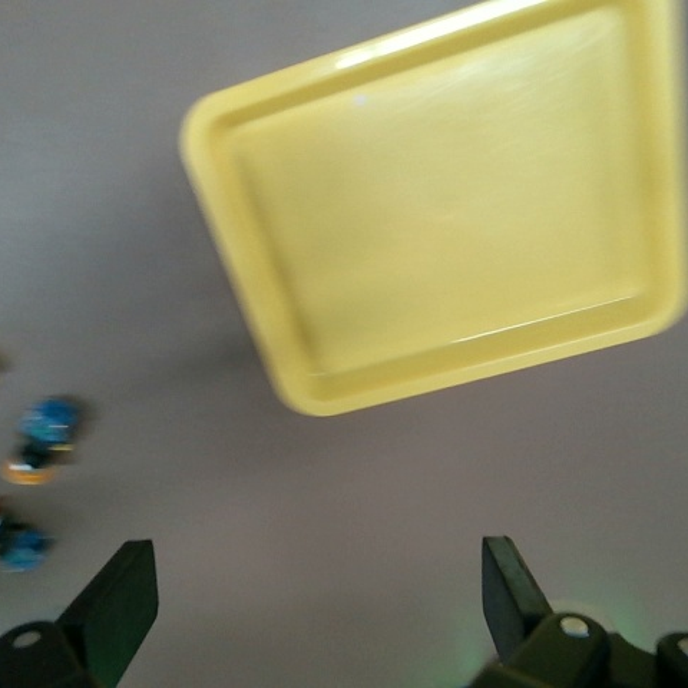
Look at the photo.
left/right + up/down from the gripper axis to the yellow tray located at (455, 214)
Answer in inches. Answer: Go 3.5 in right and 5.1 in up.
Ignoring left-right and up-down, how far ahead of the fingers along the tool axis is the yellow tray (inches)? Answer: 11.0 in more.
